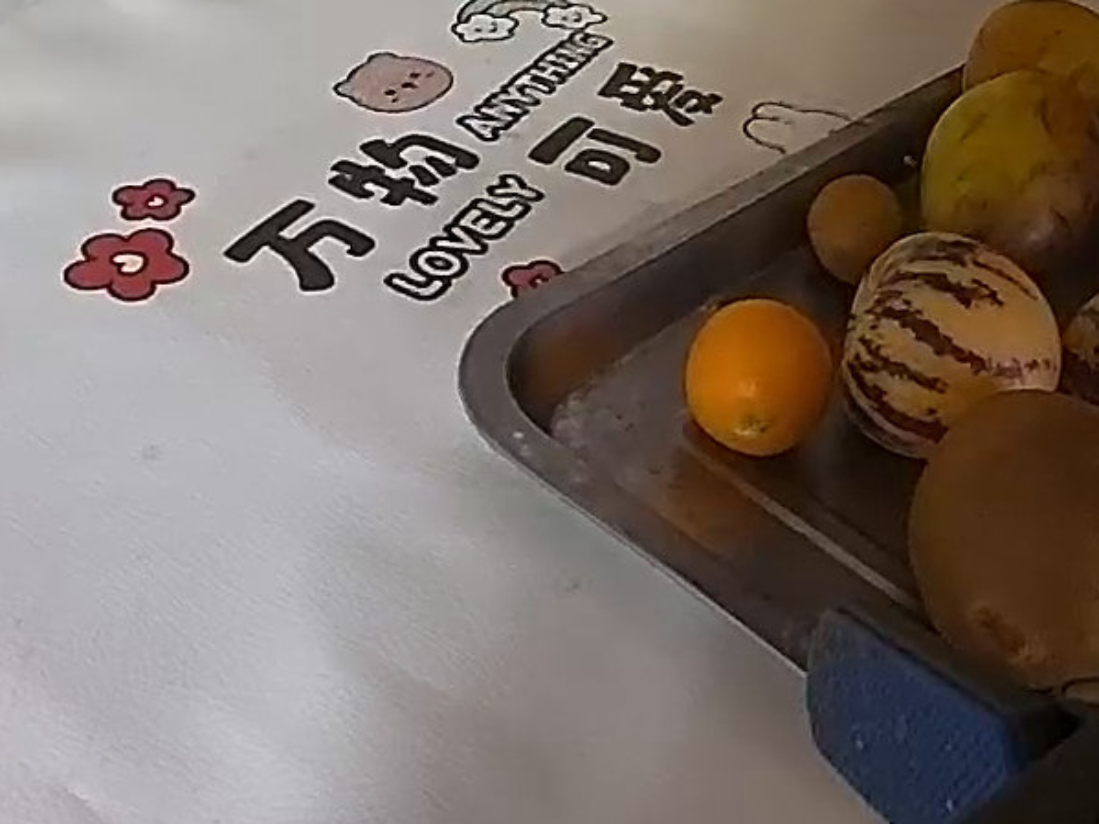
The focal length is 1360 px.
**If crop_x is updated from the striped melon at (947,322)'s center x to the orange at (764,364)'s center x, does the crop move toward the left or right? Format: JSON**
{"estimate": "left"}

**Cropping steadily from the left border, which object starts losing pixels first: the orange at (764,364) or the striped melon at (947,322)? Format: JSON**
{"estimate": "the orange"}

